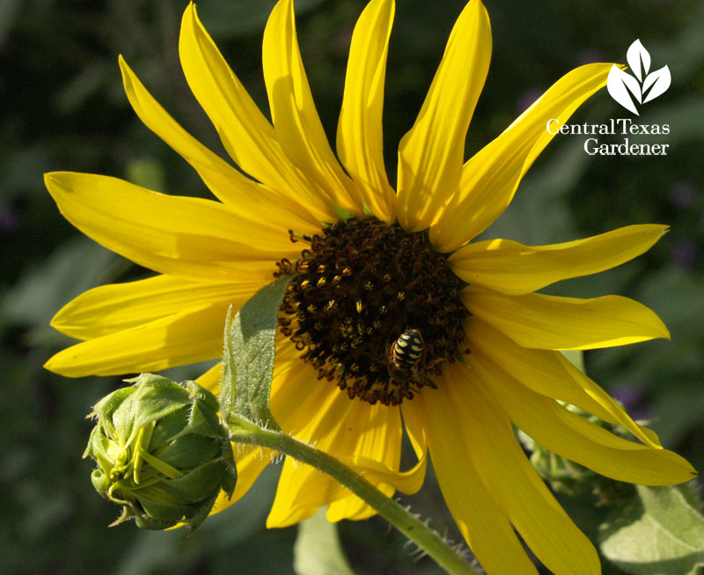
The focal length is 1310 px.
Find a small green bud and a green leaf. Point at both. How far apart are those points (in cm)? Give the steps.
Small green bud: pixel (161, 453), depth ≈ 19.5 cm
Green leaf: pixel (252, 357), depth ≈ 20.2 cm
Gap across the image ≈ 1.9 cm
Depth gap = 20.2 − 19.5 = 0.7 cm
Total distance = √(gap across the image² + depth gap²) = √(1.9² + 0.7²) = 2.0 cm
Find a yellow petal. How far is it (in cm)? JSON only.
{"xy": [165, 228], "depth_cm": 22.9}
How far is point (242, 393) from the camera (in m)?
0.200
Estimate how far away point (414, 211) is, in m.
0.228
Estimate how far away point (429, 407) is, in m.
0.242
